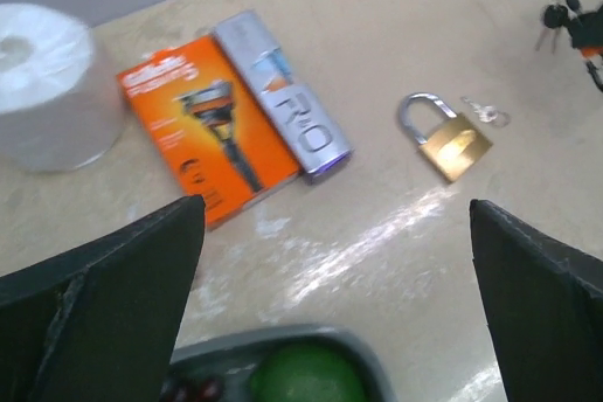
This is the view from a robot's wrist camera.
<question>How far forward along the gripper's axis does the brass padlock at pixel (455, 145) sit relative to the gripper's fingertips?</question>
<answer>About 227 millimetres</answer>
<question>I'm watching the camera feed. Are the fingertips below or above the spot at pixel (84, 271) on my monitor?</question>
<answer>Above</answer>
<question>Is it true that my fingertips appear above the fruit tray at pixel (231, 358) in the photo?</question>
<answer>Yes</answer>
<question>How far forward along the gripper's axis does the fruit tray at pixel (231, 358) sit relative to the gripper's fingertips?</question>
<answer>About 25 millimetres</answer>
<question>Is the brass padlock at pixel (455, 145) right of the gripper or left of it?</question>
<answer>Right</answer>
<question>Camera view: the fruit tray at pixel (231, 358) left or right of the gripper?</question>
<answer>Left</answer>
